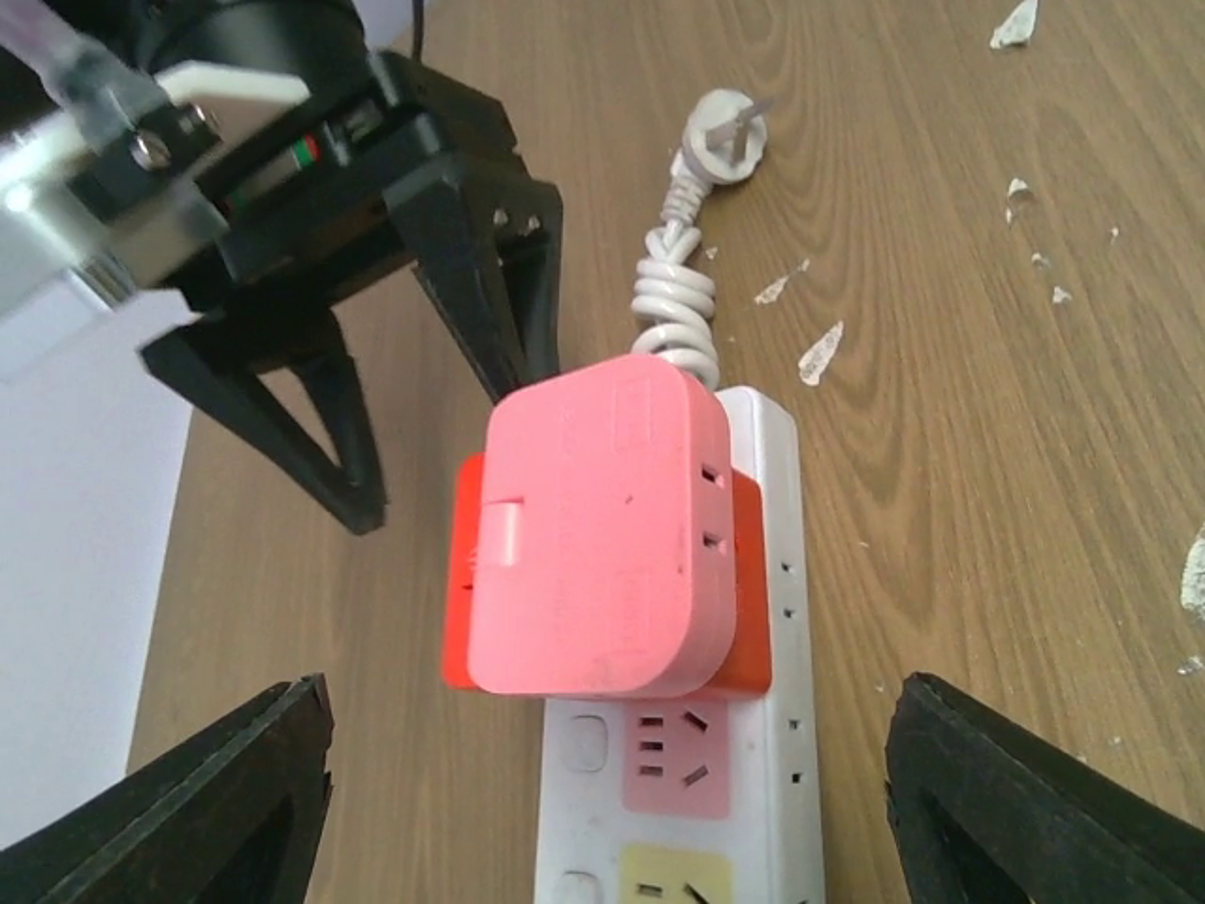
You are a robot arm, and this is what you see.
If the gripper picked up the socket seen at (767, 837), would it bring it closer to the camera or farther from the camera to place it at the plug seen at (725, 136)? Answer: Farther.
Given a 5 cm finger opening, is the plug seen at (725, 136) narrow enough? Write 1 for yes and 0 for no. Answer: 1
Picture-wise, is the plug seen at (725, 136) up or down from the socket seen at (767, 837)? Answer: Up.
